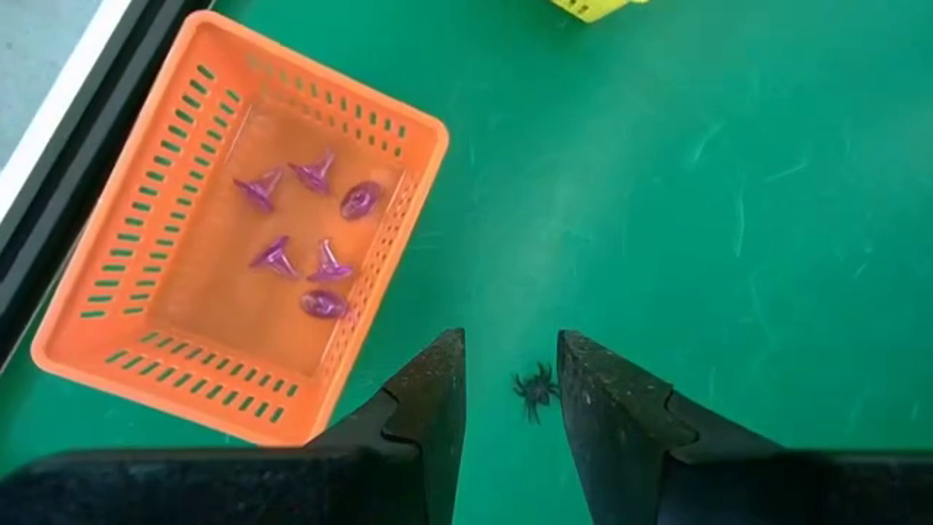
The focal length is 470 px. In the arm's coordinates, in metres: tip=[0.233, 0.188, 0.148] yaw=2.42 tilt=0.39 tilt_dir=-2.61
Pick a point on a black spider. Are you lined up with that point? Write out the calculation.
Black spider: at (535, 388)
Spot straight below the gripper: (455, 307)
Gap right in the image ≈ 0.045 m
Gap up in the image ≈ -0.047 m
Image right, in the arm's axes = (cos(yaw), sin(yaw)) = (cos(2.42), sin(2.42)) = (-0.751, 0.661)
Image up, in the arm's axes = (-sin(yaw), cos(yaw)) = (-0.661, -0.751)
Move = gap right · image right + gap up · image up = 0.045 · (-0.751, 0.661) + (-0.047) · (-0.661, -0.751) = (-0.003, 0.065) m
Target = tip + move = (0.233, 0.188) + (-0.003, 0.065) = (0.230, 0.253) m
Distance to move = √((-0.003)² + 0.065²) = 0.065 m
Lined up (within 0.02 m)? 0.065 ≥ 0.02, so no
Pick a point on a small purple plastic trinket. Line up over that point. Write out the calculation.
Small purple plastic trinket: at (360, 199)
Spot straight below the gripper: (455, 307)
Gap right in the image ≈ -0.049 m
Gap up in the image ≈ 0.058 m
Image right, in the arm's axes = (cos(yaw), sin(yaw)) = (cos(2.42), sin(2.42)) = (-0.751, 0.661)
Image up, in the arm's axes = (-sin(yaw), cos(yaw)) = (-0.661, -0.751)
Move = gap right · image right + gap up · image up = -0.049 · (-0.751, 0.661) + 0.058 · (-0.661, -0.751) = (-0.002, -0.076) m
Target = tip + move = (0.233, 0.188) + (-0.002, -0.076) = (0.231, 0.112) m
Distance to move = √((-0.002)² + (-0.076)²) = 0.076 m
Lined up to begin with (within 0.02 m)? 0.076 ≥ 0.02, so no
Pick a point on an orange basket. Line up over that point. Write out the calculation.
Orange basket: at (177, 328)
Spot straight below the gripper: (455, 307)
Gap right in the image ≈ -0.139 m
Gap up in the image ≈ -0.008 m
Image right, in the arm's axes = (cos(yaw), sin(yaw)) = (cos(2.42), sin(2.42)) = (-0.751, 0.661)
Image up, in the arm's axes = (-sin(yaw), cos(yaw)) = (-0.661, -0.751)
Move = gap right · image right + gap up · image up = -0.139 · (-0.751, 0.661) + (-0.008) · (-0.661, -0.751) = (0.110, -0.086) m
Target = tip + move = (0.233, 0.188) + (0.110, -0.086) = (0.343, 0.102) m
Distance to move = √(0.110² + (-0.086)²) = 0.140 m
Lined up to begin with (within 0.02 m)? 0.140 ≥ 0.02, so no
